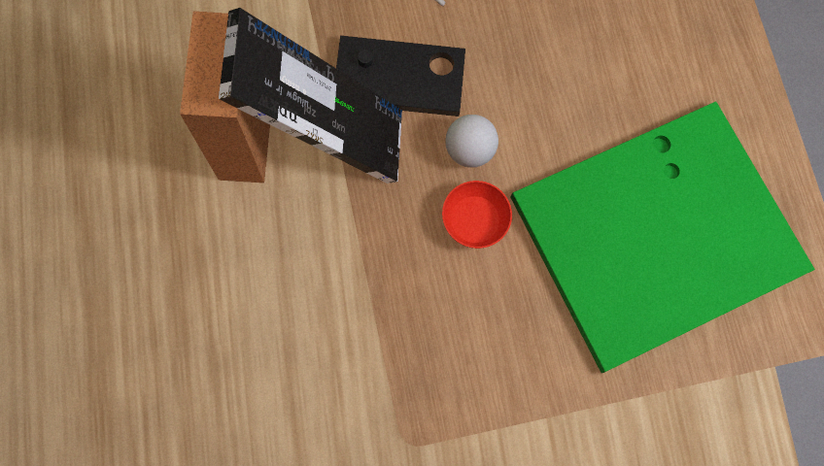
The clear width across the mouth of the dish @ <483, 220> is 6 centimetres.
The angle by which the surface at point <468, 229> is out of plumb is 90°.
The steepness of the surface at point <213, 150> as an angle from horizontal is 90°.
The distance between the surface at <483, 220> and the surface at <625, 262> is 12 centimetres.
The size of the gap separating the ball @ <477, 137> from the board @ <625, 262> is 3 centimetres.
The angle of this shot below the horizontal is 76°.
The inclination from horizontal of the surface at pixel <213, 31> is 0°.
